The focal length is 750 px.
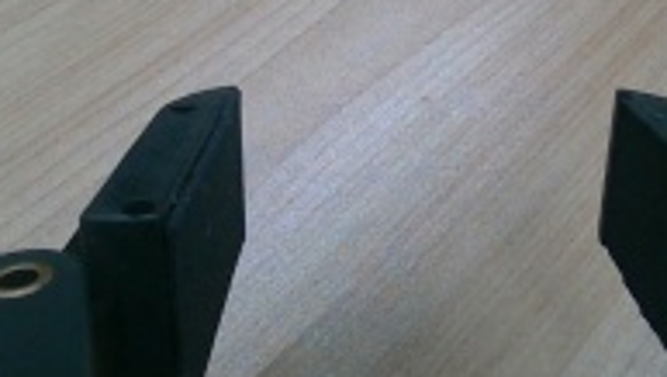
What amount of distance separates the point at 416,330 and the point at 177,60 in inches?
2.89

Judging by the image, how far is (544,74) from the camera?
0.156 metres

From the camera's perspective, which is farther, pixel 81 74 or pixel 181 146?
pixel 81 74

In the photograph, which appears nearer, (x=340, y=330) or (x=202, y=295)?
(x=202, y=295)

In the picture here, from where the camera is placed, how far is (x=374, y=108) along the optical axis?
15.0 centimetres

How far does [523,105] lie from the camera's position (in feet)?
0.496

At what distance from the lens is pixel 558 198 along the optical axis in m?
0.140

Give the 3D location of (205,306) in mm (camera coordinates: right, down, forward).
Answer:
(-14, 12, 82)

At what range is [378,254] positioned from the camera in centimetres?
13.4

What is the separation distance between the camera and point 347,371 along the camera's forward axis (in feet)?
0.404

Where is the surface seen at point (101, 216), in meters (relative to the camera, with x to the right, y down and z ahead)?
(-0.021, 0.002, 0.070)

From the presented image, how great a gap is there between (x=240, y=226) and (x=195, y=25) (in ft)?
0.236

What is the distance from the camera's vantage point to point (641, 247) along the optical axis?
9.1 centimetres

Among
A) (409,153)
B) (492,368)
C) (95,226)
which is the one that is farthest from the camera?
(409,153)

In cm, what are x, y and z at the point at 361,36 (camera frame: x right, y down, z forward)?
(0.6, -3.3, 16.0)

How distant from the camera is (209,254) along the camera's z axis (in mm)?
84

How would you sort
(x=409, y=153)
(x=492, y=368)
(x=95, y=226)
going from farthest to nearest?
(x=409, y=153), (x=492, y=368), (x=95, y=226)

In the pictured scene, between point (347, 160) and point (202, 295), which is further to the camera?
point (347, 160)

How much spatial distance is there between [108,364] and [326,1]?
0.113 m

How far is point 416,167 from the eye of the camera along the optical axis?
0.143m

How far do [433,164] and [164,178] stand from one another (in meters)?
0.076

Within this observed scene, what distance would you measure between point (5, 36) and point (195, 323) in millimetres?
106
